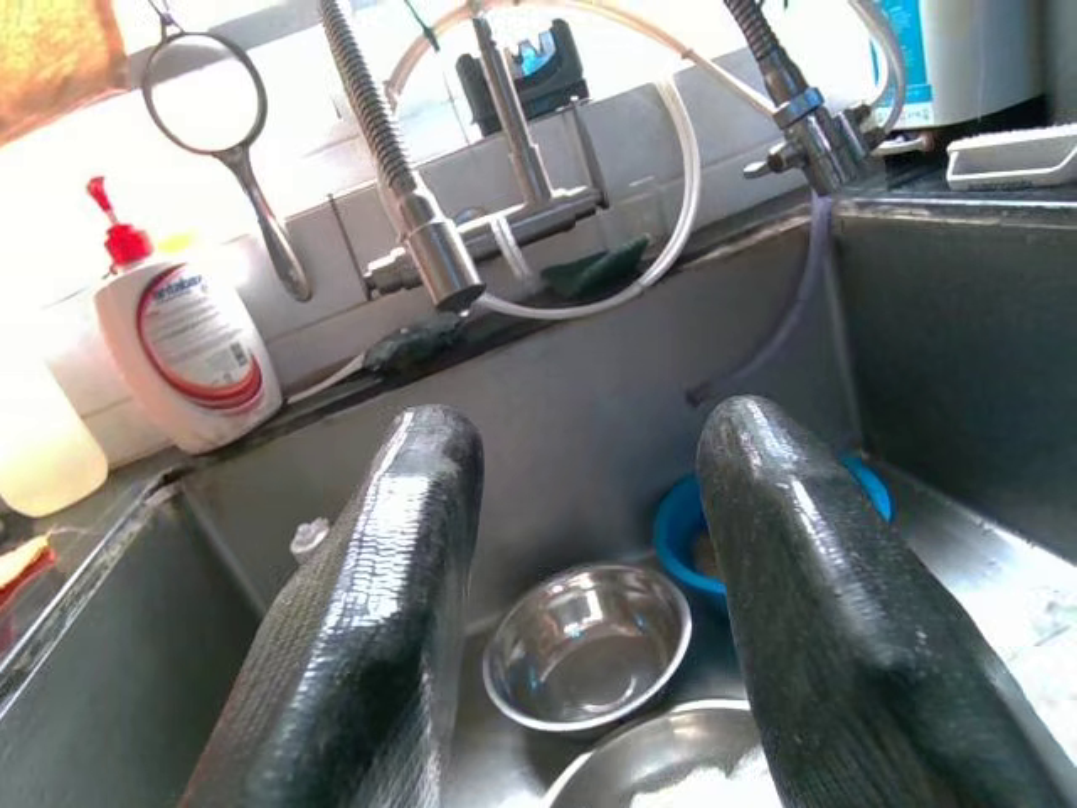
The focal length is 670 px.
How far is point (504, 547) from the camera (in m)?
0.527
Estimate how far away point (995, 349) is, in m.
0.380
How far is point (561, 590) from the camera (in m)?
0.478
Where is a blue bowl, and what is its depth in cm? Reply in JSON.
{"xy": [679, 520], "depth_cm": 51.0}
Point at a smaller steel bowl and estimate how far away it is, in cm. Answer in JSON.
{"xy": [593, 643], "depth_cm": 46.5}
